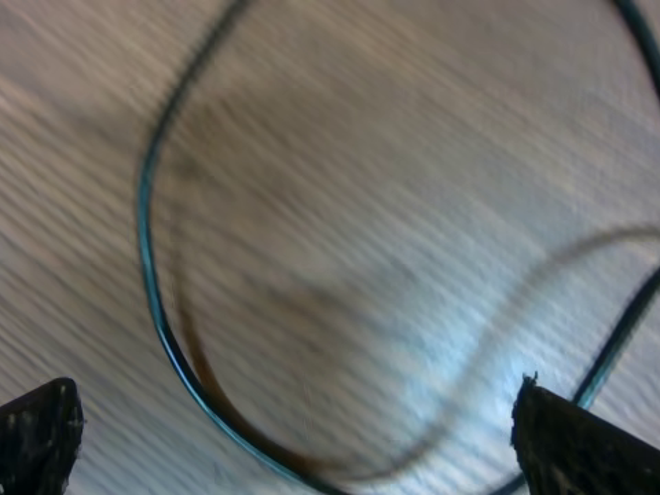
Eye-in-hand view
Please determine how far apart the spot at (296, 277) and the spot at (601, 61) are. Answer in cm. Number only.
15.4

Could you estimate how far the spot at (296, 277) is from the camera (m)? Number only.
0.173

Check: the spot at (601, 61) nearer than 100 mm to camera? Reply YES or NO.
NO.

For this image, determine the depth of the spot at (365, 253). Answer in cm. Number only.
17.5

